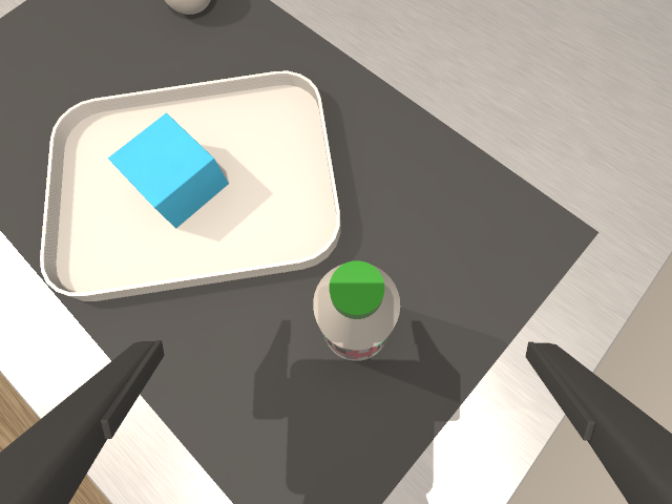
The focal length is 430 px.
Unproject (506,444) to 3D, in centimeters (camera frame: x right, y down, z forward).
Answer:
(12.9, 14.6, 32.3)

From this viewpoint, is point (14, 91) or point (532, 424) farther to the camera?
point (14, 91)

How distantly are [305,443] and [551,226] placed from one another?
0.917ft

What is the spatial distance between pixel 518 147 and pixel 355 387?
0.270 meters

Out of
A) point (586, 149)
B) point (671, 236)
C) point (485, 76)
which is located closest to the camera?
point (671, 236)

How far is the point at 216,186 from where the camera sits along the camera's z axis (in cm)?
38.9

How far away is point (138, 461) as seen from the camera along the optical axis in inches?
12.96

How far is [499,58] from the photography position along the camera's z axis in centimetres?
44.1

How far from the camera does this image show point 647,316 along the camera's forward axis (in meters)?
0.670

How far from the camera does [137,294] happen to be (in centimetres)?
37.1

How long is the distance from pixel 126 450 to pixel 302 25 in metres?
0.443

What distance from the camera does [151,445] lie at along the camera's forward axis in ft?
1.091

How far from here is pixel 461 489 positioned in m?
0.314

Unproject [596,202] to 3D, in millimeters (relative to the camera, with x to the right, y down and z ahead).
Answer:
(235, -45, 384)

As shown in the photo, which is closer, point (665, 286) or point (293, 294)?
point (293, 294)

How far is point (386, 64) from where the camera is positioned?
444 mm

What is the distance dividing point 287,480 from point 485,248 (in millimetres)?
249
